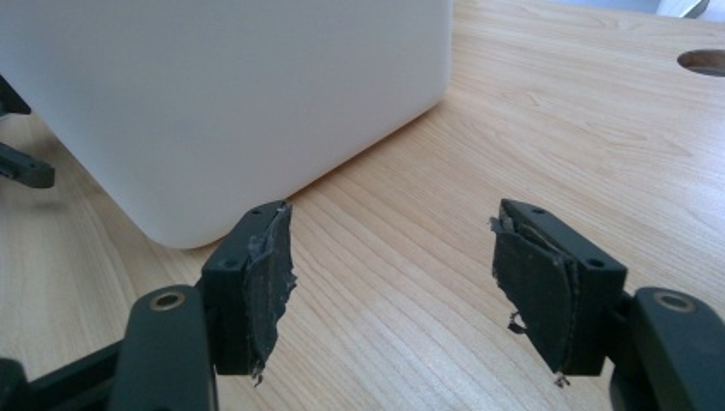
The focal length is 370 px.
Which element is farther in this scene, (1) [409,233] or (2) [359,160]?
(2) [359,160]

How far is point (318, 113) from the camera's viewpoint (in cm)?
21.5

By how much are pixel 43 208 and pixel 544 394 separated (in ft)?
1.145

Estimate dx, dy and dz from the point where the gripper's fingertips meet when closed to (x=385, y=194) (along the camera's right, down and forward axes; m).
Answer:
(0.006, -0.013, 0.124)

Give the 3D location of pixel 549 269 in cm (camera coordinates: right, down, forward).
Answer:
(3.8, 1.3, 7.5)

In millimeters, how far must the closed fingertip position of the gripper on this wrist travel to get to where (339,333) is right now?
83

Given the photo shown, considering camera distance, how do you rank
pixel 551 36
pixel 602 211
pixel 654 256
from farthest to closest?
pixel 551 36
pixel 602 211
pixel 654 256

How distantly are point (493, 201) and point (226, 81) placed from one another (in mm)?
157

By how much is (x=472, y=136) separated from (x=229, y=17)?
0.580 feet

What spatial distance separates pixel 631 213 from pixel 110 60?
10.00 inches

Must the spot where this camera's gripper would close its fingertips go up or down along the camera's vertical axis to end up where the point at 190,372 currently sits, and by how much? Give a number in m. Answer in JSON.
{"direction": "down", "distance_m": 0.017}

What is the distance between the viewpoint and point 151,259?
8.83 inches

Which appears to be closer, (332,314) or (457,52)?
(332,314)

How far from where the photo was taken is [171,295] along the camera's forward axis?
0.222 ft

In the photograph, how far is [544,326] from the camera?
0.078 metres

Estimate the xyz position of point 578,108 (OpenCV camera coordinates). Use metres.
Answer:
(0.161, -0.071, 0.273)

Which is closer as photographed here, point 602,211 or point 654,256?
point 654,256

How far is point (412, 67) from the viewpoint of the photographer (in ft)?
0.805

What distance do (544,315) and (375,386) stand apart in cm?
9.8

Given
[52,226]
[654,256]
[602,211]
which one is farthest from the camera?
[52,226]

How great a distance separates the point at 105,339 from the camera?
0.620 feet

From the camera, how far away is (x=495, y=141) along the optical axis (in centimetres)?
26.0

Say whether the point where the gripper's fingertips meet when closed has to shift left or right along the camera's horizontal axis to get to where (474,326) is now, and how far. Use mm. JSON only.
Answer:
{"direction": "right", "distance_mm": 42}

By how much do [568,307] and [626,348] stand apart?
0.035ft

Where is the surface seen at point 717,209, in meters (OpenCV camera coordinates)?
(0.185, 0.002, 0.192)

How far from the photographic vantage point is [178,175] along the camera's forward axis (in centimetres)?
18.2

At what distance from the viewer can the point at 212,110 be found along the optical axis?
0.572 feet
